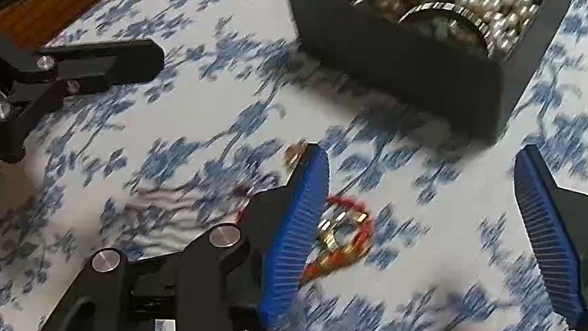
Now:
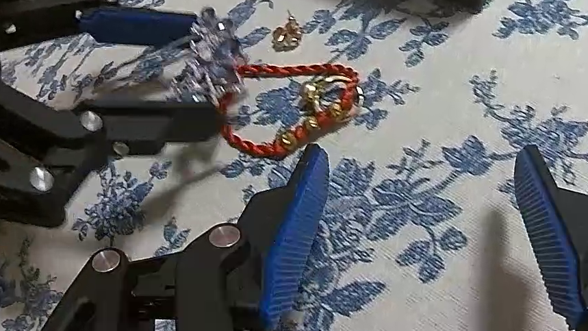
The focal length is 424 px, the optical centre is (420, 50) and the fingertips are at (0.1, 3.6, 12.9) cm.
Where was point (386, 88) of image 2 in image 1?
[397, 227]
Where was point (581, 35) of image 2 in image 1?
out of view
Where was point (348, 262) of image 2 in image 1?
out of view
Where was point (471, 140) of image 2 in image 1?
[476, 287]
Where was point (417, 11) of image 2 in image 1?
[431, 139]
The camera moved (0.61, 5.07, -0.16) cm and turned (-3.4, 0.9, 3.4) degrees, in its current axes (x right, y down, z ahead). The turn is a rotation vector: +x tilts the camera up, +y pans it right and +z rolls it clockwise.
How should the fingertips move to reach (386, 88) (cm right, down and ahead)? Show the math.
In image 1: (397, 227)
Lens distortion: too large to triangulate
Depth by eye ≈ 17.7 cm
Right of the camera = (x - centre x) × depth / focal length = (386 - 420) × 17.7 / 424 = -1.4 cm
Down from the camera = (y - centre y) × depth / focal length = (88 - 50) × 17.7 / 424 = 1.6 cm
From the fingertips = (right, down, depth) - fingertips = (-1.4, 1.6, 17.7) - (0.1, 3.6, 12.9) = (-1.5, -2.0, 4.8) cm
Would closing now pinch that exact spot? no
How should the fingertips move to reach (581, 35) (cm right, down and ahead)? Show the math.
In image 1: out of view, so can't triangulate
Depth by eye ≈ 19.0 cm
Right of the camera ≈ 7.6 cm
Down from the camera ≈ -0.7 cm
From the fingertips = (right, down, depth) - fingertips = (7.6, -0.7, 19.0) - (0.1, 3.6, 12.9) = (7.5, -4.3, 6.1) cm
Would closing now pinch that exact spot? no
